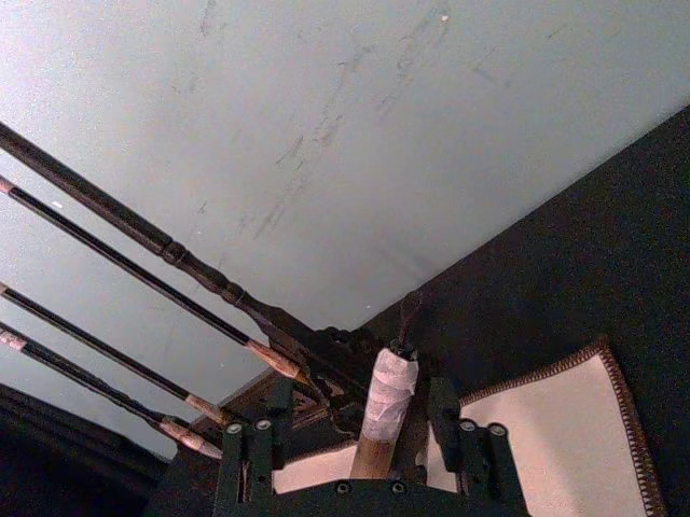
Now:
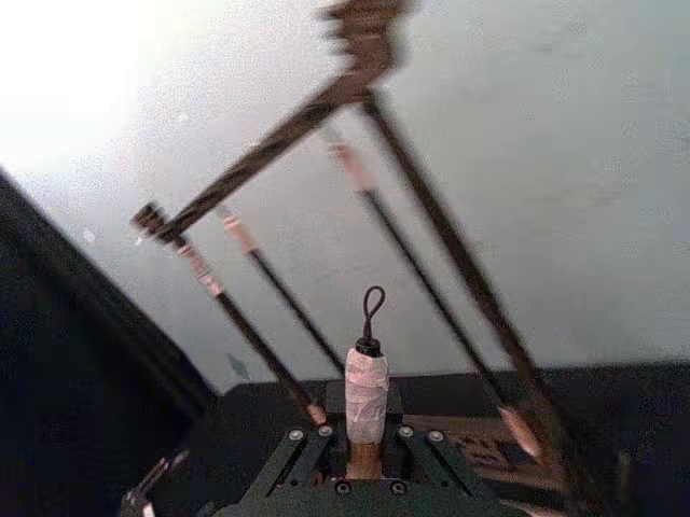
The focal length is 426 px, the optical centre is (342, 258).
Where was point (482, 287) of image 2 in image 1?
[156, 242]
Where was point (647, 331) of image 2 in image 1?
[429, 238]
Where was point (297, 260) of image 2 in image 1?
[151, 298]
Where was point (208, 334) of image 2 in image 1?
hidden
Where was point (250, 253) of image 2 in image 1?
[5, 296]
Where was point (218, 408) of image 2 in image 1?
[168, 475]
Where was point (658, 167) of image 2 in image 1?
[339, 94]
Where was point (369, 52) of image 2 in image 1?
out of view
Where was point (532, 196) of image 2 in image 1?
[275, 158]
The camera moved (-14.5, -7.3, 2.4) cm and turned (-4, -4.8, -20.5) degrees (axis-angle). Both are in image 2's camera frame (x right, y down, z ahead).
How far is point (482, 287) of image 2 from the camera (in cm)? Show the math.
In image 1: (156, 242)
Lens distortion: small
With the camera's turn undone = (156, 242) rotated by (4, 4.8, 20.5) degrees = (217, 157)
Disparity in x = 217 - 482 = -265 px
Pixels from centre = 217 - 342 = -125 px
Depth = (focal length * move right - pixels from centre * move ahead) / disparity = (426 * (-14.5) - (-125) * 2.4) / (-265) = (-6177 - (-300)) / (-265) = -5877 / (-265) = 22.2 cm
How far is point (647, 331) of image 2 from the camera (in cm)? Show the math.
In image 1: (429, 238)
Lens distortion: small
With the camera's turn undone = (429, 238) rotated by (4, 4.8, 20.5) degrees = (473, 247)
Disparity in x = 473 - 647 = -174 px
Pixels from centre = 473 - 342 = 131 px
Depth = (focal length * move right - pixels from centre * move ahead) / disparity = (426 * (-14.5) - 131 * 2.4) / (-174) = (-6177 - 314.4) / (-174) = -6491.4 / (-174) = 37.3 cm
